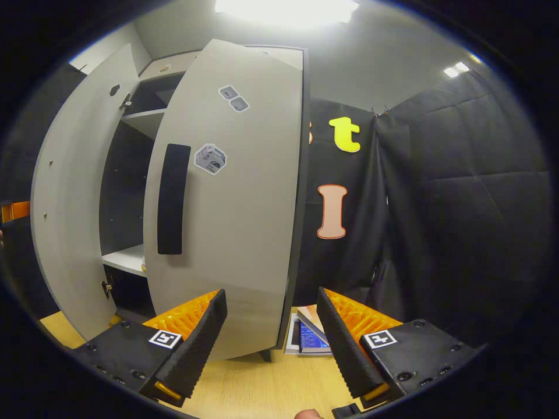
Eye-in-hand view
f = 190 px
Query: Guess how far the surface at 408,124 is from the lens. Answer in inches.
Result: 26.7 inches, roughly.
Query: What's farther from the viewpoint: the surface at 404,277 or the surface at 381,112?
Result: I'd go with the surface at 381,112.
Query: What distance is there between the surface at 408,124 and the surface at 310,223? Answer in inches.
Result: About 31.4 inches.
Query: Report the depth value at the surface at 363,227. Answer in inches.
Result: Maybe 35.6 inches.
